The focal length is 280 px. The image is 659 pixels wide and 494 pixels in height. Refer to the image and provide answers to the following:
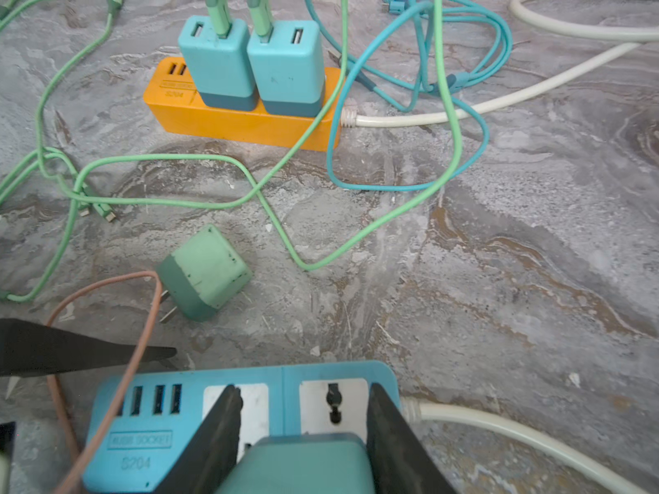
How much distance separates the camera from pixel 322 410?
0.441 ft

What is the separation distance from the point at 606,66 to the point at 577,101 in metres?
0.044

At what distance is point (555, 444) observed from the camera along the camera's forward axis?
15.0 cm

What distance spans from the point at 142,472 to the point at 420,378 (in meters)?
0.152

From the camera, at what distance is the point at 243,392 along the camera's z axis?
13.7 centimetres

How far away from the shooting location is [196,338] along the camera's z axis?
0.177 metres

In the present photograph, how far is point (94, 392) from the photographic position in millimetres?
167

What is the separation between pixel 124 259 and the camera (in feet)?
0.643

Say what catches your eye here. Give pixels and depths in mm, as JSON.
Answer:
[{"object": "teal charger", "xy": [302, 466], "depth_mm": 73}]

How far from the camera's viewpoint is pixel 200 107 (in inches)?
7.93

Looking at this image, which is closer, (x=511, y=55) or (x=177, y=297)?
(x=177, y=297)

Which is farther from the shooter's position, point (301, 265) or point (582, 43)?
point (582, 43)

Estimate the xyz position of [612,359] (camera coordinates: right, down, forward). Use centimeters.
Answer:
(15.6, 5.8, 17.0)

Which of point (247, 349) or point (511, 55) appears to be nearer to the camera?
point (247, 349)

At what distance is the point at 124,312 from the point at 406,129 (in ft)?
0.815

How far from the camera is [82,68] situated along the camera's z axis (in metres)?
0.269

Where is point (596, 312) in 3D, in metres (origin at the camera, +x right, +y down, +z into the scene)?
(0.156, 0.036, 0.179)

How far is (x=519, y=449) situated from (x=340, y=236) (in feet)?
0.484
